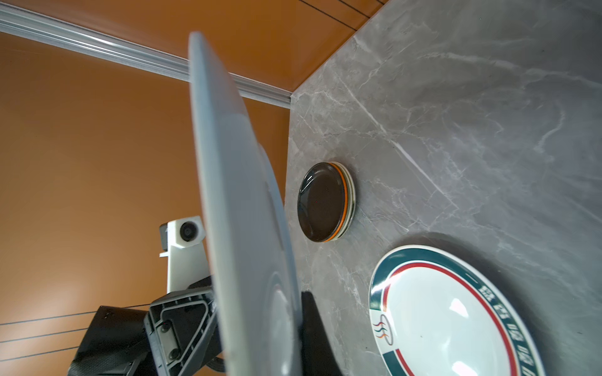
Q1. How far apart are the spot at <177, 238> and the spot at <366, 155> in real space, point to point?
1: 16cm
2: 31cm
3: 8cm
A1. 2: 31cm

Q2. How far is the spot at <109, 260> located from the spot at <302, 130>?
1: 60cm
2: 107cm
A2. 1: 60cm

Q3. Ranking the spot at <422, 110> and the spot at <109, 260> by distance from the camera, which comes out farther?
1: the spot at <109, 260>
2: the spot at <422, 110>
A3. 1: the spot at <109, 260>

Q4. Give me the range from the camera to the spot at <302, 130>.
1: 61cm
2: 107cm
A4. 1: 61cm

